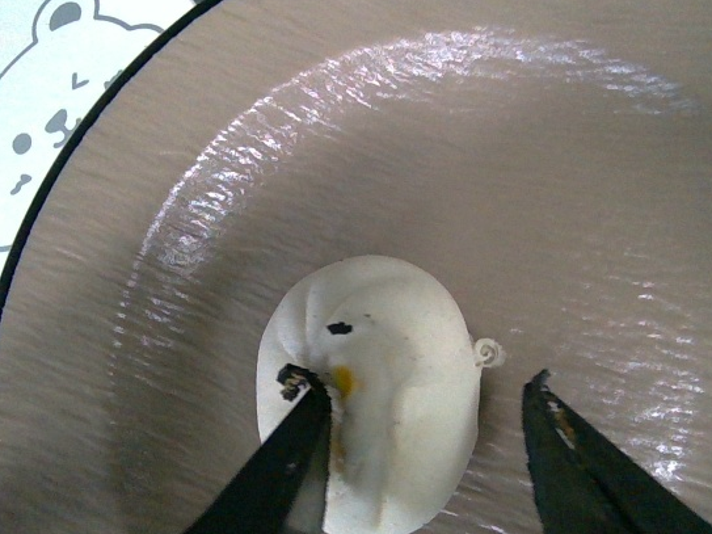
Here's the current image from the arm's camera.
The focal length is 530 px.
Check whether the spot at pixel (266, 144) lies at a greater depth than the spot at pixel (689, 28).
yes

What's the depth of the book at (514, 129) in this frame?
not in frame

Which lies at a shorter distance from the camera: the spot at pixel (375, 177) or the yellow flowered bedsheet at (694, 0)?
can't see any yellow flowered bedsheet

